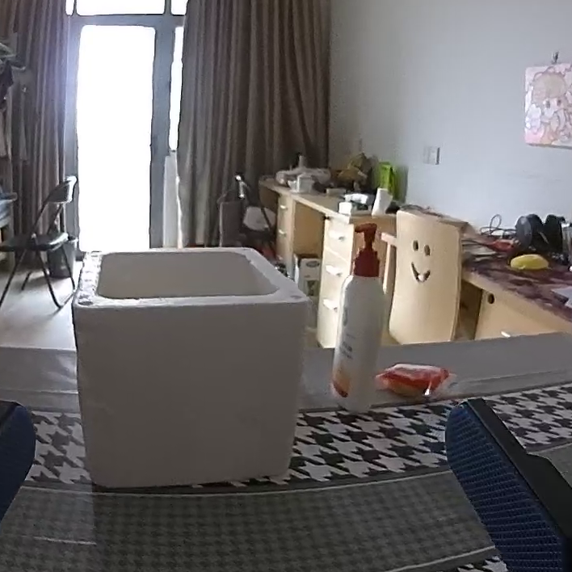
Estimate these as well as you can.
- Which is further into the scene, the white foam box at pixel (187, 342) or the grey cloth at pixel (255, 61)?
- the grey cloth
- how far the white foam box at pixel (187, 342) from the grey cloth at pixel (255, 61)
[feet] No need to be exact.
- 12 feet
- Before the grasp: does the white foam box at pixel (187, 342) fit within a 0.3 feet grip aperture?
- no
